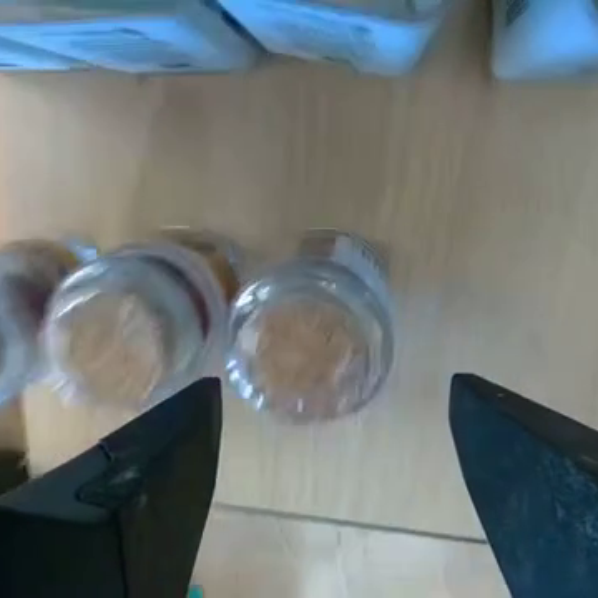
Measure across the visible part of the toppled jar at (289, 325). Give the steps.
Actual span ~ 3.6 cm
Endpoints: (231, 325), (392, 325)
Span in pixels = 392 - 231 = 161 px
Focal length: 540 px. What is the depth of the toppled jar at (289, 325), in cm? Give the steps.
Distance = focal length * actual span / span in pixels = 540 * 3.6 / 161 = 12.1 cm
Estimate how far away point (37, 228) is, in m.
0.182
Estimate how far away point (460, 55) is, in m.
0.147
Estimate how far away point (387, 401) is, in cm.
17.8
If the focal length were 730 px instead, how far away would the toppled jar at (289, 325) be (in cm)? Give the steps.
Distance = focal length * actual span / span in pixels = 730 * 3.6 / 161 = 16.3 cm
